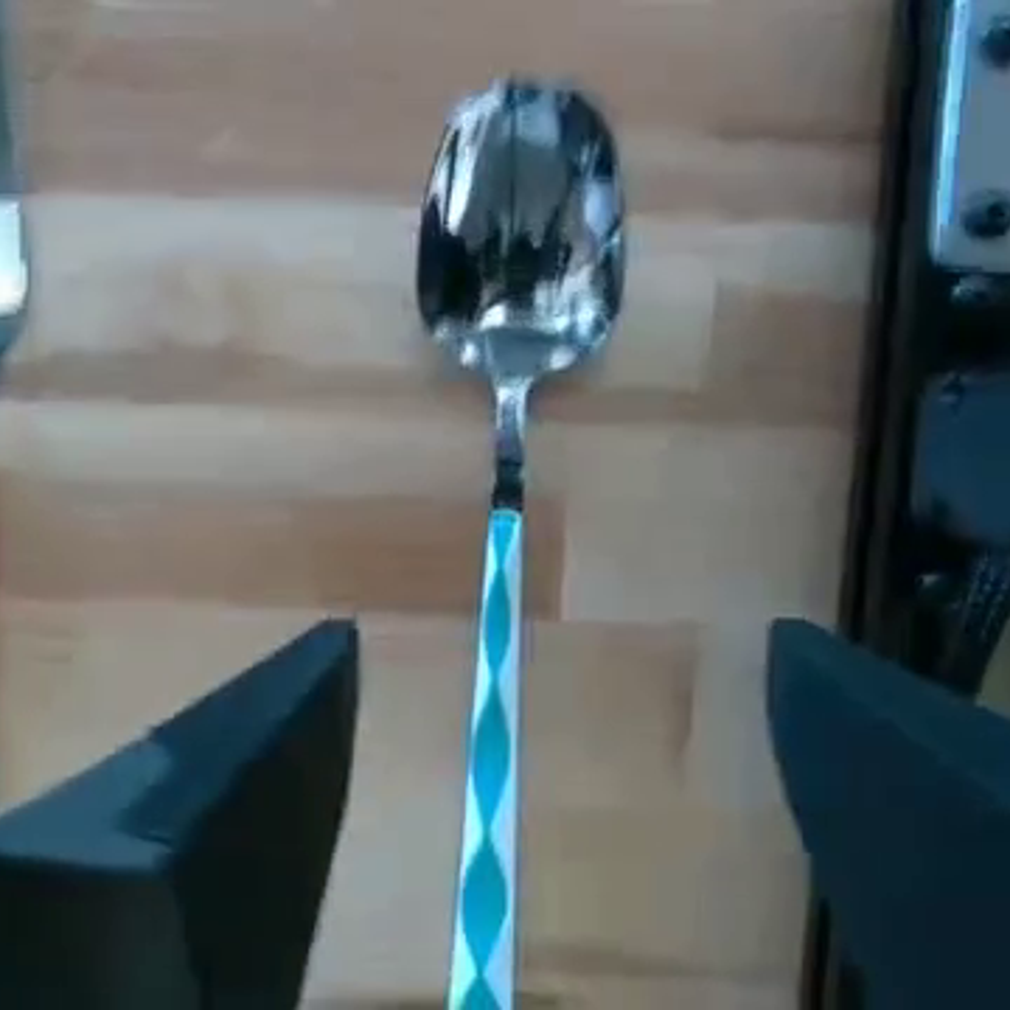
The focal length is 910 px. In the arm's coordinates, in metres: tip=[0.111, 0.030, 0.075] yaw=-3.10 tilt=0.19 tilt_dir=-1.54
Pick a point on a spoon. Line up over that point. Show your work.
Spoon: at (512, 422)
Spot straight below the gripper: (536, 521)
Error right in the picture ≈ -0.006 m
Error up in the picture ≈ 0.021 m
Picture right, in the arm's axes = (cos(yaw), sin(yaw)) = (cos(-3.10), sin(-3.10)) = (-0.999, -0.042)
Picture up, in the arm's axes = (-sin(yaw), cos(yaw)) = (0.042, -0.999)
Move = error right × picture right + error up × picture up = -0.006 × (-0.999, -0.042) + 0.021 × (0.042, -0.999) = (0.007, -0.021) m
New position = tip + move = (0.111, 0.030) + (0.007, -0.021) = (0.118, 0.009) m
Distance to move = √(0.007² + (-0.021)²) = 0.022 m
Already lined up (within 0.02 m)? 0.022 ≥ 0.02, so no
